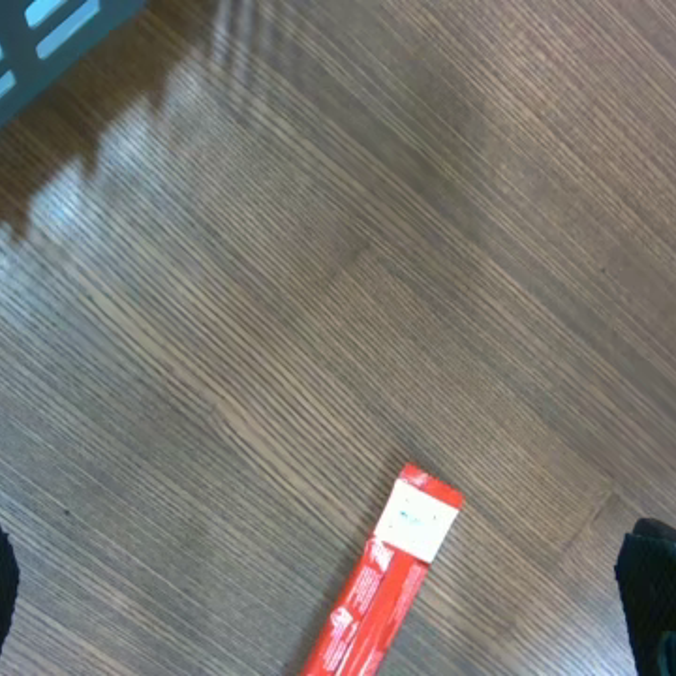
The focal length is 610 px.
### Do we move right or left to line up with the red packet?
Right

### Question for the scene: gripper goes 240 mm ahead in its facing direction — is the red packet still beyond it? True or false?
False

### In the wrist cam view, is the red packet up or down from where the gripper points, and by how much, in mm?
135 mm down

